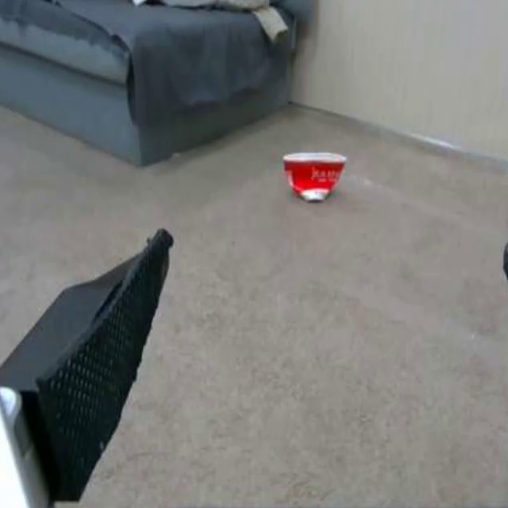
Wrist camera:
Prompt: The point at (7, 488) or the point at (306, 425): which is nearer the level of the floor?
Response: point at (306, 425)

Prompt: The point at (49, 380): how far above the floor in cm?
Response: 34.8

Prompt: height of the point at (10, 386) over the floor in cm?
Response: 34.7

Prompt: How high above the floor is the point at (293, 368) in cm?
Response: 0.0

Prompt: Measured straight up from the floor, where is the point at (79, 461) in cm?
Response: 33.3

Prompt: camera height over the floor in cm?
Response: 39.9

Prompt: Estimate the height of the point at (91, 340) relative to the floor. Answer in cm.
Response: 34.6

